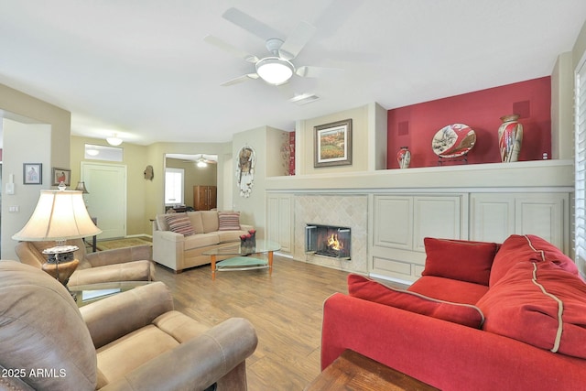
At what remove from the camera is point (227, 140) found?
259 inches

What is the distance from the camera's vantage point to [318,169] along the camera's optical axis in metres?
4.65

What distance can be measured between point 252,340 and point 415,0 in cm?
243

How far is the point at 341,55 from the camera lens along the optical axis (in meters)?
2.54

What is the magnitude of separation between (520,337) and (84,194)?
25.4ft

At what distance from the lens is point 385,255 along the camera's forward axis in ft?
12.0

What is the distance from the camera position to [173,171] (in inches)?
364

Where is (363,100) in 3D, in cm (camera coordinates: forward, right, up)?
(380, 105, 143)

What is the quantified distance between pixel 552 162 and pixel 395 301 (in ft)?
9.12

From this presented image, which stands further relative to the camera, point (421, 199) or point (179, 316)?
point (421, 199)

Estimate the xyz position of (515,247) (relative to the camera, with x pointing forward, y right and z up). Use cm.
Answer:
(176, 155, -36)

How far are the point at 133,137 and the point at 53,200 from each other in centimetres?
540

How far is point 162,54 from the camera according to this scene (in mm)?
2506

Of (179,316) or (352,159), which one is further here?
(352,159)

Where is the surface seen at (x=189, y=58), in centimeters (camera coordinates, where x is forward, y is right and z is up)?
(257, -105, 140)

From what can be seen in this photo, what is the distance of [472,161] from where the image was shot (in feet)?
11.4

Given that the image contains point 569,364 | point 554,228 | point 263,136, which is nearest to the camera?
point 569,364

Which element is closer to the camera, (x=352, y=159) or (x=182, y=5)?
(x=182, y=5)

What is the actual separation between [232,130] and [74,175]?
4.05 m

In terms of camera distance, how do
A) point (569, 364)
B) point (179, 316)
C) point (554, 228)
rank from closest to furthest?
point (569, 364) < point (179, 316) < point (554, 228)

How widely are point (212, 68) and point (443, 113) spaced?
321 cm

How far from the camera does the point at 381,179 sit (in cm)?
368

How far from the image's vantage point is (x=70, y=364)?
2.40 ft
